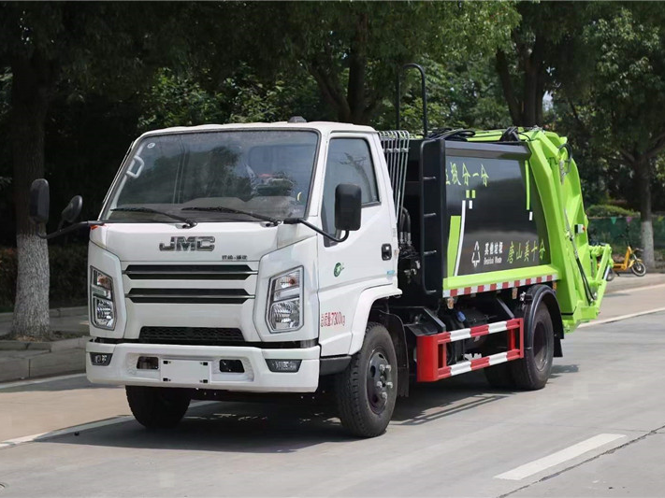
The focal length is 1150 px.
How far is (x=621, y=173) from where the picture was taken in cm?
5335

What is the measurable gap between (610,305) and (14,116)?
42.0ft

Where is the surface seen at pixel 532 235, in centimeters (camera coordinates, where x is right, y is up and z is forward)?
(214, 14, 1235)

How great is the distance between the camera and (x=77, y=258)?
2185 centimetres

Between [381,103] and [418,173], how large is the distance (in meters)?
11.3

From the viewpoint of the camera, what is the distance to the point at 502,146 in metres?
11.7

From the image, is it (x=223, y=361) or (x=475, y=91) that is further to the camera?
(x=475, y=91)

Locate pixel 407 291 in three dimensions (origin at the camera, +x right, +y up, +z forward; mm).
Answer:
(665, -374, 10261)

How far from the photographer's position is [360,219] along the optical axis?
877 cm

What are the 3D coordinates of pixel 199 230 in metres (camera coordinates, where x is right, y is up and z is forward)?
(-1.00, 0.14, 8.64)

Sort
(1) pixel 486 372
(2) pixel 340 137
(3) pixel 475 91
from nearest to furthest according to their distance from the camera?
(2) pixel 340 137, (1) pixel 486 372, (3) pixel 475 91

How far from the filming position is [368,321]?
942cm

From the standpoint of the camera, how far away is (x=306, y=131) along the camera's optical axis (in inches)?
359

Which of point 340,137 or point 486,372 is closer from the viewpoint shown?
point 340,137

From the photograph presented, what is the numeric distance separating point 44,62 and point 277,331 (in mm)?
8180

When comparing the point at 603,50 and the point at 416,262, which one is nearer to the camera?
the point at 416,262

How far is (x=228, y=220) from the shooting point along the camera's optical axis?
8.68 m

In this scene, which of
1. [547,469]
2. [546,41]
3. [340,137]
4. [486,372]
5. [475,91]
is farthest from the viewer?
[475,91]

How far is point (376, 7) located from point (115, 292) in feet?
26.6

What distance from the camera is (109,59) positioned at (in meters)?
14.0

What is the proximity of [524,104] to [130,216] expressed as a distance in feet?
62.8

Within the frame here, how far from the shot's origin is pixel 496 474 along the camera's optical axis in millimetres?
7779

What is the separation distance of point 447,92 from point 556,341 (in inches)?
818
